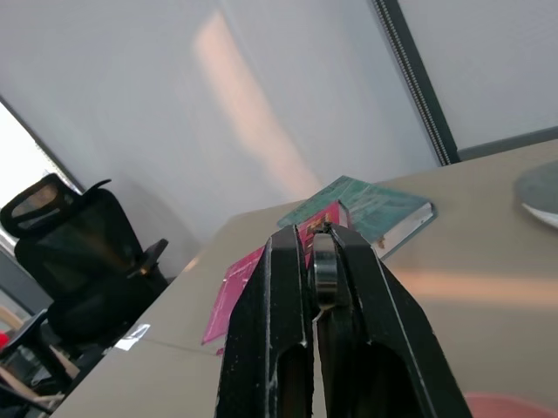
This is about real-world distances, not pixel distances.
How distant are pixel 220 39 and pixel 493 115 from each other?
654 mm

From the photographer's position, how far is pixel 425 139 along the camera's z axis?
77.8 cm

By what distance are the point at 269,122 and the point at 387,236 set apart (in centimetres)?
58.7

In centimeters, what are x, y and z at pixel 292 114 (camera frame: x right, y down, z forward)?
(4.6, -24.8, 89.6)

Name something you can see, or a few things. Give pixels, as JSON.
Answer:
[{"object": "office chair", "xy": [83, 252]}]

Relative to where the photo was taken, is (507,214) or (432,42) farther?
(432,42)

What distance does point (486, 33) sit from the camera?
60.7 cm

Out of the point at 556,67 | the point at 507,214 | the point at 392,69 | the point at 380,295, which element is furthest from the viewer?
the point at 392,69

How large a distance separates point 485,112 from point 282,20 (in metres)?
0.48

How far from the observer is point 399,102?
0.77 m

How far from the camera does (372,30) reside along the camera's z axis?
2.374 feet

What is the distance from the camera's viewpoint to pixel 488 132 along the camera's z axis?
27.33 inches

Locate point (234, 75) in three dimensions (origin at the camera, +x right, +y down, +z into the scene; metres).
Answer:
(-0.106, -0.356, 0.906)

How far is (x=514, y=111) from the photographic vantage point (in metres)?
0.65

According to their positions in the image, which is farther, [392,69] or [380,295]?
[392,69]

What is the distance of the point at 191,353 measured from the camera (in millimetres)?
522

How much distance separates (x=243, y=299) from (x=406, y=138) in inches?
32.02

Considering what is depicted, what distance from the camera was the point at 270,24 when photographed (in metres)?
0.80
